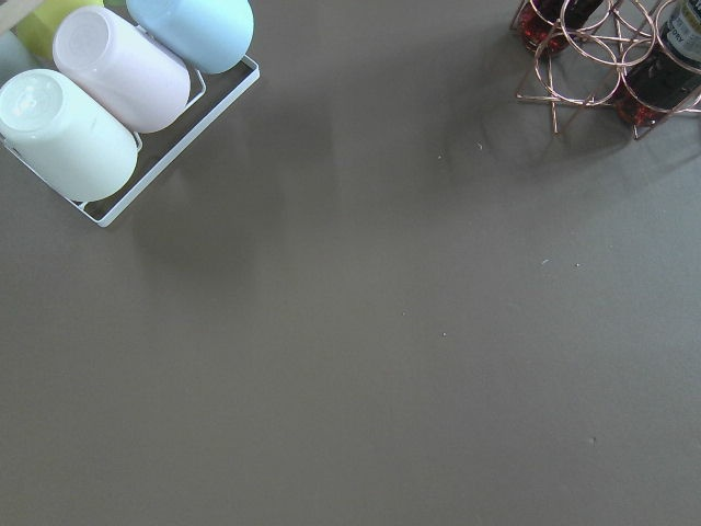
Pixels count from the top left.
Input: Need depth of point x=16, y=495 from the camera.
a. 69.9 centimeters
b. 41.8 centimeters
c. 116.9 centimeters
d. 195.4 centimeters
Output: b
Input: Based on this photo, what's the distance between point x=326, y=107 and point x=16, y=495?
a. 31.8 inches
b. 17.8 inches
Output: b
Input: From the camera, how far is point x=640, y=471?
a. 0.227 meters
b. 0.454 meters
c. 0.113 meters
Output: b
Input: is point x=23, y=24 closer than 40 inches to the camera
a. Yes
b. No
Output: a
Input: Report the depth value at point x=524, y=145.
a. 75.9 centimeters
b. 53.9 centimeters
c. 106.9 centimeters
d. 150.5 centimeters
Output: b
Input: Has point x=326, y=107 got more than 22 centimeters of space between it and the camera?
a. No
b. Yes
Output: b
